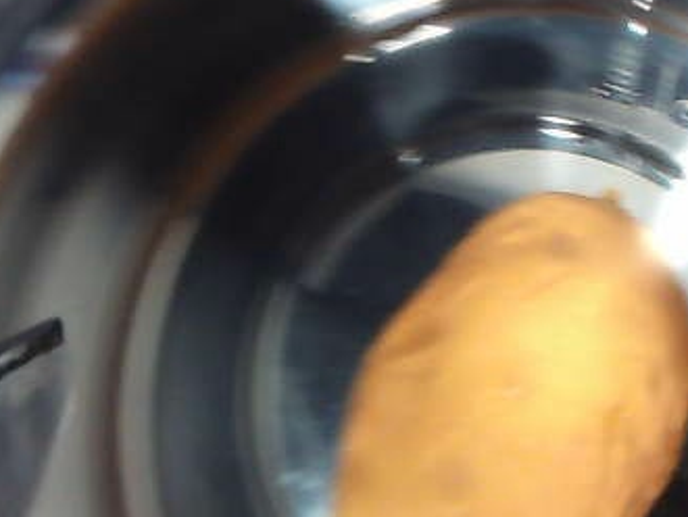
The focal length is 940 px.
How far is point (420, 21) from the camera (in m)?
0.237
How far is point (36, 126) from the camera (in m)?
0.194
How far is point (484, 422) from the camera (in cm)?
16.1
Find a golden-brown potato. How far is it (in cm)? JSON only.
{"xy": [522, 405], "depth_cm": 16.1}
